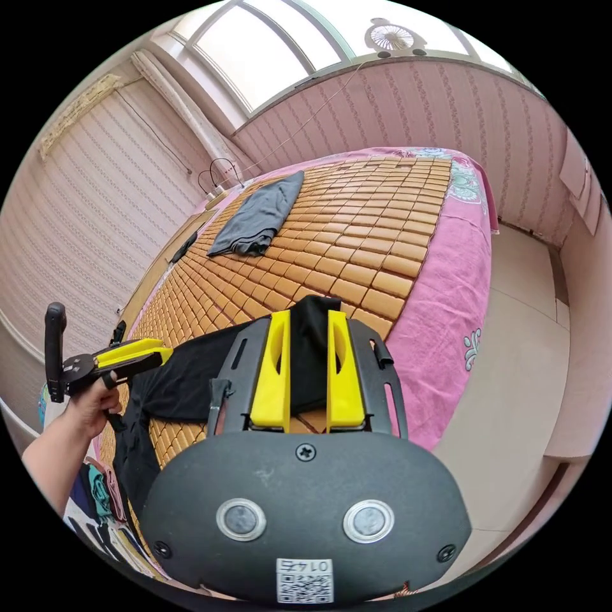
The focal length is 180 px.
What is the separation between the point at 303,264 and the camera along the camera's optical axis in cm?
23.9

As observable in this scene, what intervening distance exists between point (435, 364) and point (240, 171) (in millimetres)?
1854

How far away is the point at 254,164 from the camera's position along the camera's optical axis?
127.5 cm

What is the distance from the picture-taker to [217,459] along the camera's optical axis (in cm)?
3.8

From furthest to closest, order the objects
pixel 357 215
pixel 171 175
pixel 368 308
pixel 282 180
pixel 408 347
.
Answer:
pixel 171 175, pixel 282 180, pixel 357 215, pixel 368 308, pixel 408 347

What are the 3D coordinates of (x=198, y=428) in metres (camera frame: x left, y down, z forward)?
(0.147, 0.159, 0.189)

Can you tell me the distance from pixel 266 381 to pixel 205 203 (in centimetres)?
165.8

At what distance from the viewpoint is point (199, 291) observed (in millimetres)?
366

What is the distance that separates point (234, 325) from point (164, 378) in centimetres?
20.6

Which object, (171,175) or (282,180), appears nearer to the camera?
(282,180)

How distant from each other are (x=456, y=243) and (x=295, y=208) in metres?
0.317

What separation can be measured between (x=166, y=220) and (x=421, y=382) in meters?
1.928

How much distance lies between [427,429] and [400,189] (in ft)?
1.098

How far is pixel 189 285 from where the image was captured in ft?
1.382

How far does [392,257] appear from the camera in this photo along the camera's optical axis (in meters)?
0.179

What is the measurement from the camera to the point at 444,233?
163 millimetres

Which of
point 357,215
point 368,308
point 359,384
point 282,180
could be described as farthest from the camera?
point 282,180

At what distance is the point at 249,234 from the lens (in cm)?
35.2

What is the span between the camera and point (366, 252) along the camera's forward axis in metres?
0.200

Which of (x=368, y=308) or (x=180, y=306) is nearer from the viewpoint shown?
(x=368, y=308)

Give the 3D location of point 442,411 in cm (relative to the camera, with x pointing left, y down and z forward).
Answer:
(-11.5, 8.2, 10.9)

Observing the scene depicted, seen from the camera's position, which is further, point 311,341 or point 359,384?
point 311,341

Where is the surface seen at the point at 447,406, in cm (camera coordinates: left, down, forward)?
(-11.9, 7.9, 10.9)
